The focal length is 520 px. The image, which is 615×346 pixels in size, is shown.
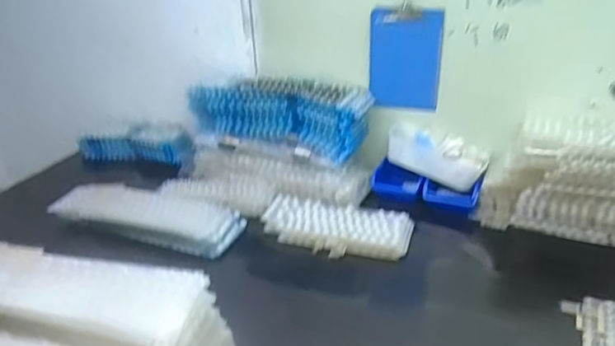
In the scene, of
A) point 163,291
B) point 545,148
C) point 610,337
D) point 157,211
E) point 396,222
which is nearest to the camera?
point 163,291

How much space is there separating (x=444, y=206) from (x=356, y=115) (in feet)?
1.00

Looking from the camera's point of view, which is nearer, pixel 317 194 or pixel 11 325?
pixel 11 325

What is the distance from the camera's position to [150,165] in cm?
155.5

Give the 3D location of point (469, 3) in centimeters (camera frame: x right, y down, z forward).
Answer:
(32.9, -34.4, 106.1)

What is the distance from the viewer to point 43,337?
74.8 cm

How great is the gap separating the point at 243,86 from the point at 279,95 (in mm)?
93

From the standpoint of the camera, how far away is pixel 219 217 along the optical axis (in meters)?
1.18

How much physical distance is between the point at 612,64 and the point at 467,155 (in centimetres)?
32.7

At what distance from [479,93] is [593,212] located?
0.33 meters

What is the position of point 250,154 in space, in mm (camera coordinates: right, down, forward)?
(-145, -47, 1320)

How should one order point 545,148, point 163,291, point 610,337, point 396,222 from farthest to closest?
point 396,222 > point 545,148 > point 610,337 > point 163,291

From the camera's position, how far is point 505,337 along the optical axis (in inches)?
47.39

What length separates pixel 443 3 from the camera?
109.0 cm

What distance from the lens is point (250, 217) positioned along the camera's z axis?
4.017 feet

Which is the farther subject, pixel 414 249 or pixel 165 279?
pixel 414 249

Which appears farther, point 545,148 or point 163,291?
point 545,148

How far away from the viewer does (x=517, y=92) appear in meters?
1.09

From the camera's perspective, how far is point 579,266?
114.0 centimetres

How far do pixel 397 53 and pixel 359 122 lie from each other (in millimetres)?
177

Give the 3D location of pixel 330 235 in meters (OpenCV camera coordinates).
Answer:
(0.047, 0.130, 1.091)

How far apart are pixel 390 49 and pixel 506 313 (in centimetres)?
66.4

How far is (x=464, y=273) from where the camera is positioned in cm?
124.6
